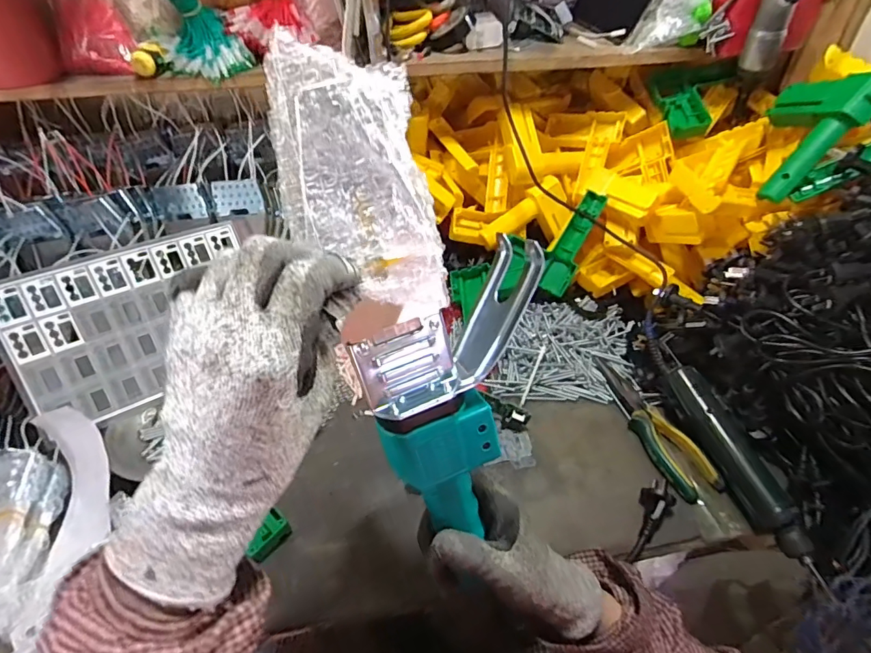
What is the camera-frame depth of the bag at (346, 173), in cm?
24.4
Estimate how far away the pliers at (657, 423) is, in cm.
56.2
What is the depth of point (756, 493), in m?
0.49
